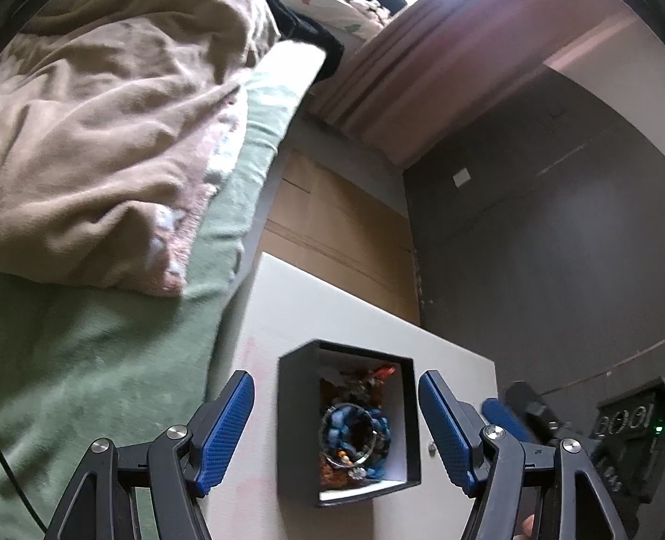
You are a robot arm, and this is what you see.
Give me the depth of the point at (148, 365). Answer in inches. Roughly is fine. 6in
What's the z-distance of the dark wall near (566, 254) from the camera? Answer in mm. 668mm
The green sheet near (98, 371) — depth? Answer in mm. 138mm
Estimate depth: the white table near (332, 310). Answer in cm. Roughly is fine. 28cm
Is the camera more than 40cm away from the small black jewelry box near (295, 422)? no
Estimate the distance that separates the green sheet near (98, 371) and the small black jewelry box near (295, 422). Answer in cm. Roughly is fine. 14cm
